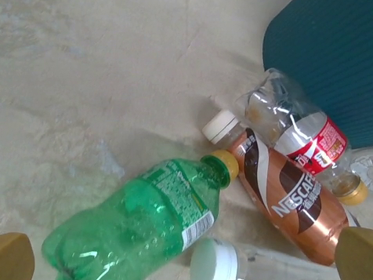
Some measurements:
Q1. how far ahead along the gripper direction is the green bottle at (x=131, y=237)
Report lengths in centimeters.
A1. ~6.4 cm

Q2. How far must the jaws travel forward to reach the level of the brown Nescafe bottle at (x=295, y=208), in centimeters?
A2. ~13.0 cm

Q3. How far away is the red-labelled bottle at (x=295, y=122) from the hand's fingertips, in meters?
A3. ~0.223 m

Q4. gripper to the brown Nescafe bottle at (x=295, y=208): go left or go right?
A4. right

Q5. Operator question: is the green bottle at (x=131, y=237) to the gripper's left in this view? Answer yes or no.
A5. yes

